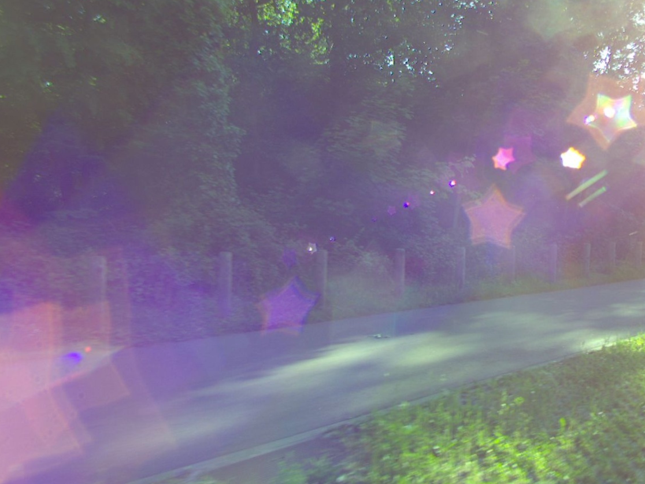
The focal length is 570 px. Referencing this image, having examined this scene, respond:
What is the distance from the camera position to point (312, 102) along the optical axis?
19.0 m

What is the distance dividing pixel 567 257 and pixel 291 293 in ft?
29.3

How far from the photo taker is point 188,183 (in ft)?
32.4

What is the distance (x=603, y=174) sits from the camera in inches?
682

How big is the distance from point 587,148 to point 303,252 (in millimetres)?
9162

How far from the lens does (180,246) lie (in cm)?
903

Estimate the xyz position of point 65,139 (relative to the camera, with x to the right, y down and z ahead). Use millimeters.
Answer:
(-6016, -2311, 13663)

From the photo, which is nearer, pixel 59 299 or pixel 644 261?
pixel 59 299

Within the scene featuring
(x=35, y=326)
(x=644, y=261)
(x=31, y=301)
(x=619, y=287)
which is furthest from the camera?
(x=644, y=261)

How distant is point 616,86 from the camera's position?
16312 millimetres

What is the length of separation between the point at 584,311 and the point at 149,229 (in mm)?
6934

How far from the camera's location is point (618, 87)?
47.6ft

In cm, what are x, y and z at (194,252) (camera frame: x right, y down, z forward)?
(-191, 15, 870)

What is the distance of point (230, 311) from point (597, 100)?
13626 millimetres

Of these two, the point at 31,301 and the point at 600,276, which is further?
the point at 600,276

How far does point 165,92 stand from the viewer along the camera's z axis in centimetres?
944

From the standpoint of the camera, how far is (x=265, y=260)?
952 centimetres

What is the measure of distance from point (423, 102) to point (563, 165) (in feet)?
13.6

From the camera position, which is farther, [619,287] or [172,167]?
[619,287]

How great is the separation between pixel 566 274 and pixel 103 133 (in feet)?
39.4

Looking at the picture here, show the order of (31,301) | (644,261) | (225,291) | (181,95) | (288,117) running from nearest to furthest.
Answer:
(31,301), (225,291), (181,95), (644,261), (288,117)

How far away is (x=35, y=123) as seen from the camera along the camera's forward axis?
1666 cm

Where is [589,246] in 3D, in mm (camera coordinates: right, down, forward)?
(6350, 87, 13395)
